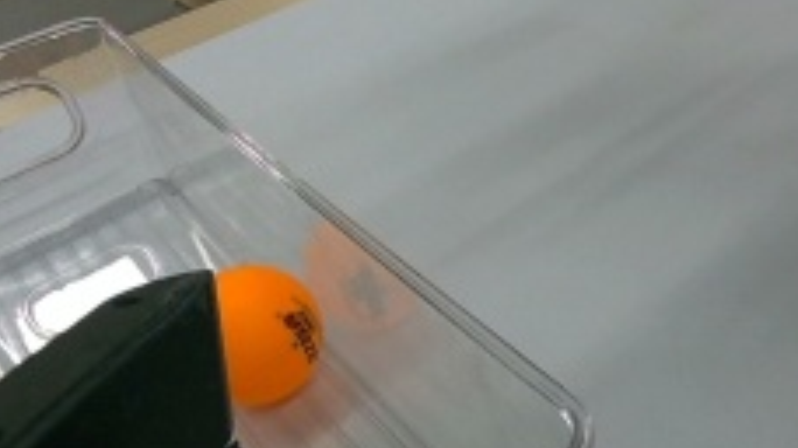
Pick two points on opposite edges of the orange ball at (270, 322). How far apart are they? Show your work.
True span ~ 4.0 cm
Edges: (262, 269), (283, 404)
Span in pixels = sqrt((283 - 262)**2 + (404 - 269)**2) = 137 px
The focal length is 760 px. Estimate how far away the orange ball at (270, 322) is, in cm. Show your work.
Depth = focal length * true span / span in pixels = 760 * 4.0 / 137 = 22.2 cm
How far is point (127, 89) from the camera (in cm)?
28.8
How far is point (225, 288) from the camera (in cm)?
21.3
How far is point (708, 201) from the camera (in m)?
0.294
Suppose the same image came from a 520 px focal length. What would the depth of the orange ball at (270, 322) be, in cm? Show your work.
Depth = focal length * true span / span in pixels = 520 * 4.0 / 137 = 15.2 cm
